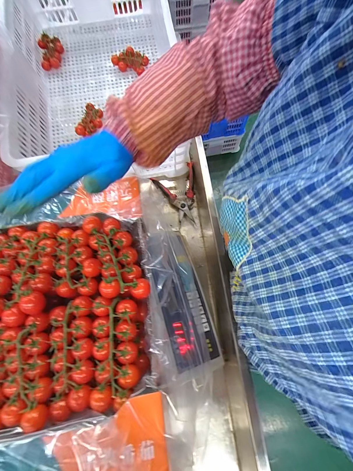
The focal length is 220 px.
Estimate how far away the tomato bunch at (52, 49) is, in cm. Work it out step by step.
Edges: (43, 32), (50, 70)
Physical size across the view ~ 12.0 cm
Size in pixels = sqrt((50 - 43)**2 + (70 - 32)**2) = 39 px
Depth = focal length * physical size / size in pixels = 220 * 12.0 / 39 = 67.7 cm
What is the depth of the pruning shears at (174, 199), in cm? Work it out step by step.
Edges: (158, 180), (179, 229)
Physical size across the view ~ 14.5 cm
Size in pixels = sqrt((179 - 158)**2 + (229 - 180)**2) = 53 px
Depth = focal length * physical size / size in pixels = 220 * 14.5 / 53 = 60.2 cm
